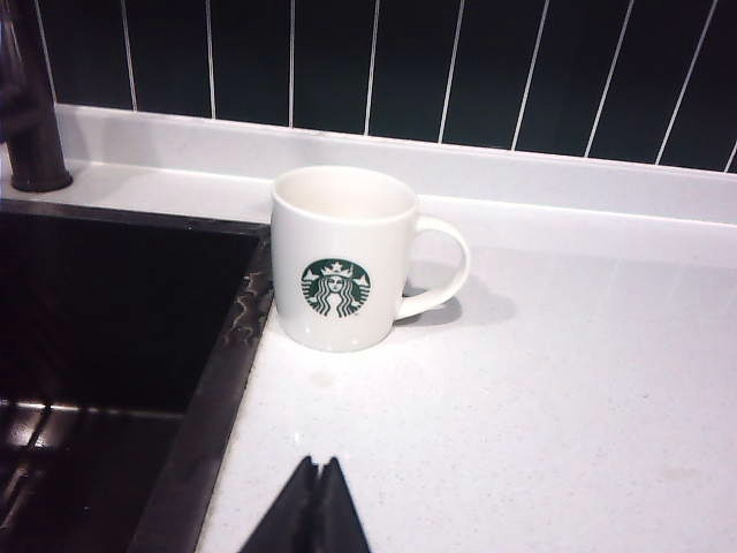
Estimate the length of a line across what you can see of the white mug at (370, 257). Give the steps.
Actual size: about 11.3 cm
Opposite edges: (366, 170), (375, 343)
Apparent size = sqrt((375 - 366)^2 + (343 - 170)^2) = 173 px
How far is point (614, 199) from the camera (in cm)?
56.6
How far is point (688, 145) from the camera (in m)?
0.555
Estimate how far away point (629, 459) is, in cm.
27.1
